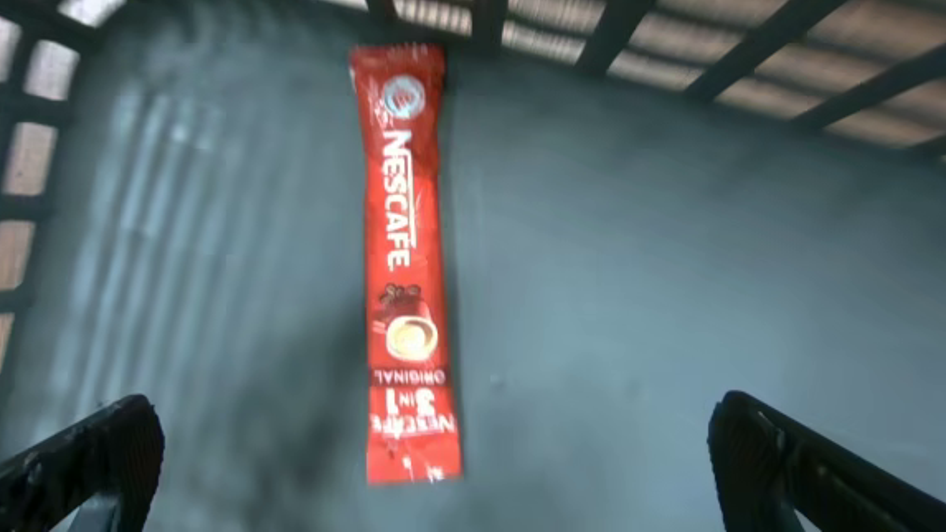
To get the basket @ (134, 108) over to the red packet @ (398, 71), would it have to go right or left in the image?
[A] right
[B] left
[A] right
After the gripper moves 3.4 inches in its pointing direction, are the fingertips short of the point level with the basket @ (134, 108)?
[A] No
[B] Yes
[B] Yes
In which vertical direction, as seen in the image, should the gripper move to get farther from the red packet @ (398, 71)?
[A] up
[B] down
[B] down
